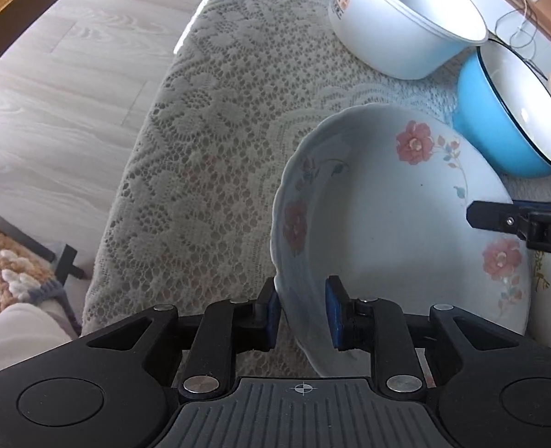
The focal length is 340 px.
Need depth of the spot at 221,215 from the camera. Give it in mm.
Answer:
188 mm
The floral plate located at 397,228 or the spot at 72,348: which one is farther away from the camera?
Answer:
the floral plate located at 397,228
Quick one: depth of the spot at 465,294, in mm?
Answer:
214 mm
